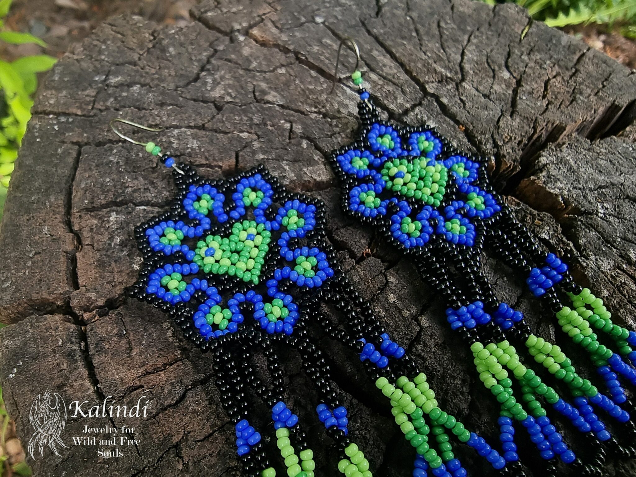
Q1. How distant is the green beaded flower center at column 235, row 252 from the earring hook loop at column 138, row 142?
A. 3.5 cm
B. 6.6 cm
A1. A.

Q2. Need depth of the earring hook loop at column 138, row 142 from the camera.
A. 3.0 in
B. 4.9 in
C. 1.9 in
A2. B.

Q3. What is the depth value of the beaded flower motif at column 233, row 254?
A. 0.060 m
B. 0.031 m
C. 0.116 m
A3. C.

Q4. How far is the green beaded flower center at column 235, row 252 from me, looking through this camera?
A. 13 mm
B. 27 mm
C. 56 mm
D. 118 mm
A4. D.

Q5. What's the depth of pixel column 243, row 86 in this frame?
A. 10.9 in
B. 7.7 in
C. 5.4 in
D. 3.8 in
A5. C.

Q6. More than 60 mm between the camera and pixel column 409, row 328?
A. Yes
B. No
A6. A.

